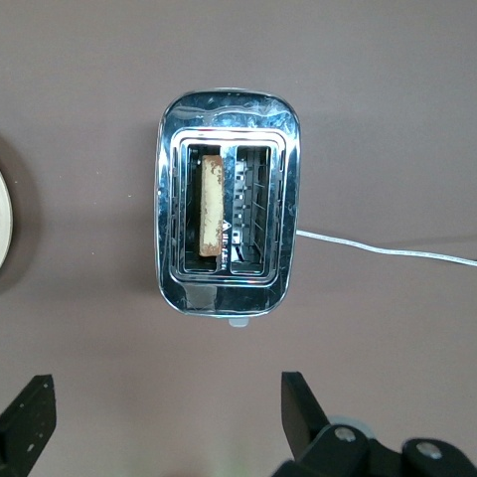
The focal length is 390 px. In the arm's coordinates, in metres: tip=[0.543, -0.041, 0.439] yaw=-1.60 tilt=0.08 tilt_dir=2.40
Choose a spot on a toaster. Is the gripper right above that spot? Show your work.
Toaster: at (229, 229)
Where the gripper would land: (194, 249)
Error right in the picture ≈ 0.038 m
Error up in the picture ≈ 0.025 m
Picture right, in the arm's axes = (cos(yaw), sin(yaw)) = (cos(-1.60), sin(-1.60)) = (-0.029, -1.000)
Picture up, in the arm's axes = (-sin(yaw), cos(yaw)) = (1.000, -0.029)
Move = error right * picture right + error up * picture up = 0.038 * (-0.029, -1.000) + 0.025 * (1.000, -0.029) = (0.024, -0.039) m
New position = tip + move = (0.543, -0.041) + (0.024, -0.039) = (0.567, -0.080) m
Distance to move = sqrt(0.024^2 + (-0.039)^2) = 0.046 m
Lined up (within 0.02 m)? 0.046 >= 0.02, so no
